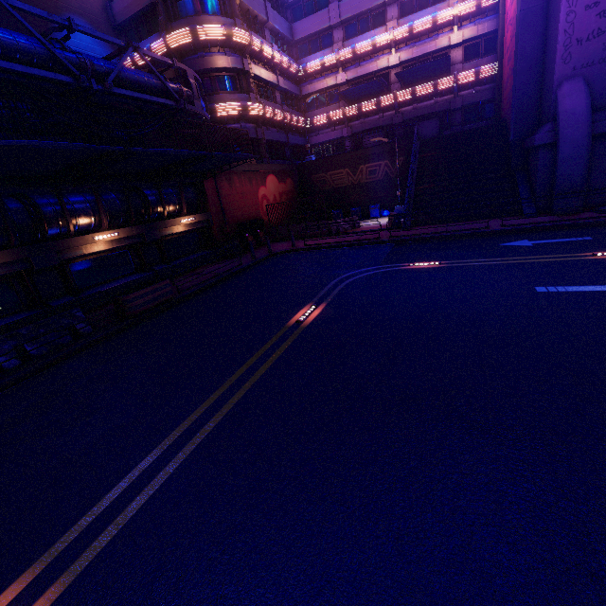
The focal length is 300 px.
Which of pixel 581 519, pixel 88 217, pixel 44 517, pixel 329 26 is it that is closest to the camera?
pixel 581 519

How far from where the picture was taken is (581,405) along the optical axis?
420 cm

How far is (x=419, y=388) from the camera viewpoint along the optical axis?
5098 mm

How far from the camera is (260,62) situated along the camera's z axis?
2578cm

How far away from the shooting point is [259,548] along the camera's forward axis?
3174 mm

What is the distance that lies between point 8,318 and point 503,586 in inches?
597

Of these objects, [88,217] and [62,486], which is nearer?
[62,486]

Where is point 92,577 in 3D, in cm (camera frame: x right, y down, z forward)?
(-222, 289, 319)

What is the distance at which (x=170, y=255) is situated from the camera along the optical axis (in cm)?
1788

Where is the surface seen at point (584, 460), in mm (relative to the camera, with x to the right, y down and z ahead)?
(3223, 1804, 3467)

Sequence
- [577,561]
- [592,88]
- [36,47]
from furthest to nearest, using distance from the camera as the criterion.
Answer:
[592,88] > [36,47] > [577,561]

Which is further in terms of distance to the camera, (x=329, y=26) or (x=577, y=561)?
(x=329, y=26)

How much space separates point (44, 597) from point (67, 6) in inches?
1249

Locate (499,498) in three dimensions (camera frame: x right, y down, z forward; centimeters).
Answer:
(210, 209, 324)

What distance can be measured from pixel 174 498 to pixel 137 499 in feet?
1.74

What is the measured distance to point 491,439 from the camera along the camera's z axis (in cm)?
393

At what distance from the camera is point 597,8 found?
44.2 ft

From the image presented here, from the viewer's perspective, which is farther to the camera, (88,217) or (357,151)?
(357,151)

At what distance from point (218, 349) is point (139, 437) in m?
2.96

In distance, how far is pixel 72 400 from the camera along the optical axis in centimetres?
670

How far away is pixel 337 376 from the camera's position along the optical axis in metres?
5.83

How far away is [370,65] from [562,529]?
35420 millimetres

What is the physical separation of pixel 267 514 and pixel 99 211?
49.2 ft
